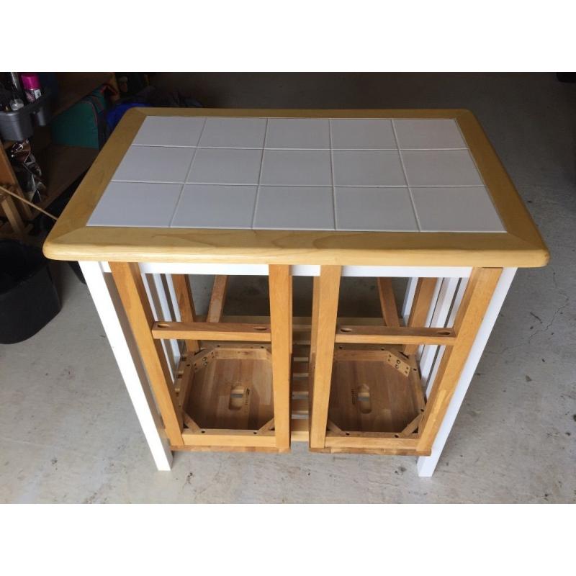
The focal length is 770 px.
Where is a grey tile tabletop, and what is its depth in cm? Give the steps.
Position in the image: (298, 176)
Edges: (114, 176), (479, 176)
Apparent size = 479 - 114 = 365 px
Actual size: about 61.1 cm
Distance from the camera = focal length * actual size / apparent size = 770 * 61.1 / 365 = 128.9 cm
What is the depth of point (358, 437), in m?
1.487
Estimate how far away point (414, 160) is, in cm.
132.1
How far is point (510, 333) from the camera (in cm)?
189.3
